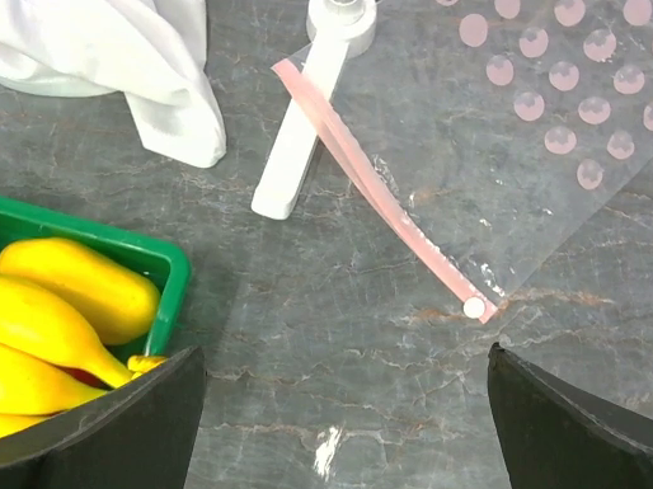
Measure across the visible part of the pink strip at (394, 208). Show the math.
Physical span ~ 26.4 cm
Opposite edges: (277, 65), (486, 320)
Span in the image = sqrt((486 - 277)**2 + (320 - 65)**2) = 330 px
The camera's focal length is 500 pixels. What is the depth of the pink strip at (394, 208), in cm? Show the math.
Depth = focal length * physical span / span in the image = 500 * 26.4 / 330 = 40.0 cm
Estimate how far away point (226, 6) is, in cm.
42.2
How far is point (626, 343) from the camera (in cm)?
41.3
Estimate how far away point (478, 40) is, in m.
0.44
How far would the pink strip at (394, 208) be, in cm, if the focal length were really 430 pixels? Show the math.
Depth = focal length * physical span / span in the image = 430 * 26.4 / 330 = 34.4 cm
